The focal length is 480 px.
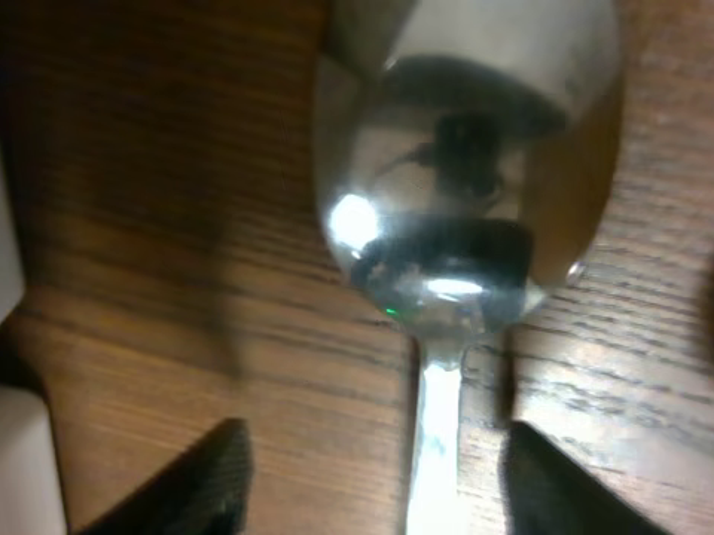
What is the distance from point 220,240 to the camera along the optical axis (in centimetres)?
9.2

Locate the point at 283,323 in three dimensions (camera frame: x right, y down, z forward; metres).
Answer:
(-0.015, 0.011, 0.098)

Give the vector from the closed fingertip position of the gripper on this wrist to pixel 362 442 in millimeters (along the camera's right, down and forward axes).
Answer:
(-1, 4, 12)

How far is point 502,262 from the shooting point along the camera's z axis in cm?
7.2

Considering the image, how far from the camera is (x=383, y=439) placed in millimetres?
106

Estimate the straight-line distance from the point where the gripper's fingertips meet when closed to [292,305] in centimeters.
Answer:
3.1

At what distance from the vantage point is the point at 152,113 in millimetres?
84

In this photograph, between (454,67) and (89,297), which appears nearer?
(454,67)

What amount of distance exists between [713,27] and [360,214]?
0.186 ft

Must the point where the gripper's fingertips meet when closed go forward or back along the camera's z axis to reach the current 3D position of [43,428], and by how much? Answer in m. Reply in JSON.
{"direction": "forward", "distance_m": 0.019}

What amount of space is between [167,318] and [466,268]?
0.210 ft

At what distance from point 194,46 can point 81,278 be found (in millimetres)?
54

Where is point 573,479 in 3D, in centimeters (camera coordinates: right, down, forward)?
(3.1, 3.0, 6.7)

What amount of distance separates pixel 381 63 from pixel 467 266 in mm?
32

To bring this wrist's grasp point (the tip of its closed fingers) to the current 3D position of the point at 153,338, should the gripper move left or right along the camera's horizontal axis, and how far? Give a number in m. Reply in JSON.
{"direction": "left", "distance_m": 0.046}

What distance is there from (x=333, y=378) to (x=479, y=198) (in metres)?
0.051

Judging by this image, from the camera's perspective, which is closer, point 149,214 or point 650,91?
point 650,91

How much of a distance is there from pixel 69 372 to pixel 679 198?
0.129 metres

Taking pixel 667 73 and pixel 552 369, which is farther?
pixel 552 369

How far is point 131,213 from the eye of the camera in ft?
0.304

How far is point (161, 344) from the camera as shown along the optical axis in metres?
0.105

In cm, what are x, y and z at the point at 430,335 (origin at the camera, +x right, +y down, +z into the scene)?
(1.2, 1.1, 7.9)

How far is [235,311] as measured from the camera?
98 mm

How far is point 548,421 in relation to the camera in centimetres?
9.7

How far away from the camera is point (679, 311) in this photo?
0.083 meters
